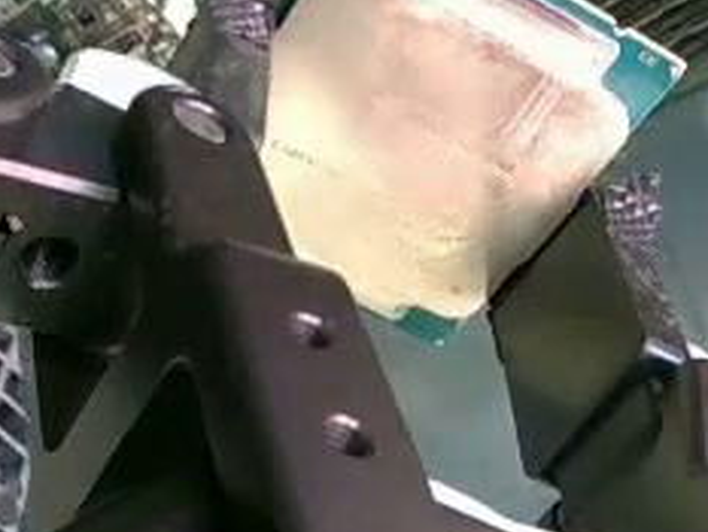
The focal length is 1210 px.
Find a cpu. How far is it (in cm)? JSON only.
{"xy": [442, 132], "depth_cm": 14.2}
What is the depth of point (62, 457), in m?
0.102
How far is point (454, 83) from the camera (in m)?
0.139
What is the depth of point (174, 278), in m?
0.092
